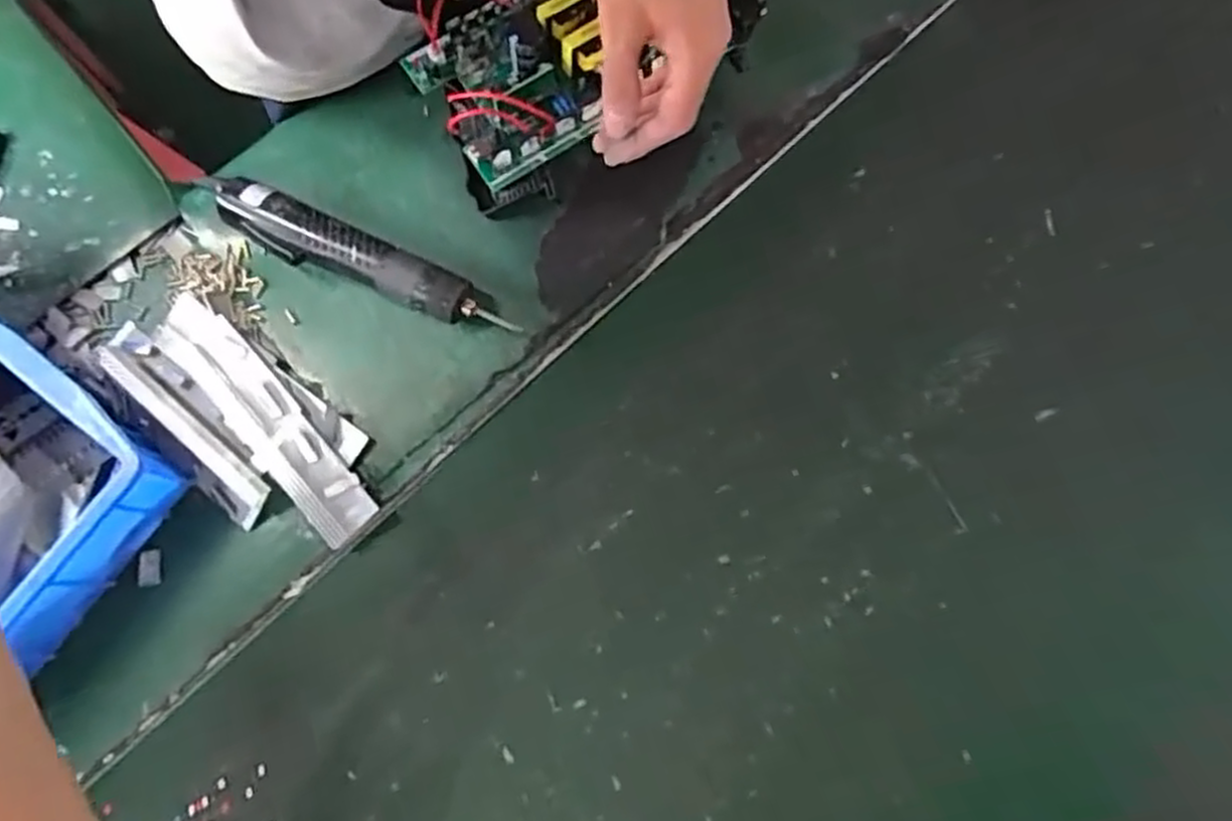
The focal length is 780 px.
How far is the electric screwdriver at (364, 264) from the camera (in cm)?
56.8
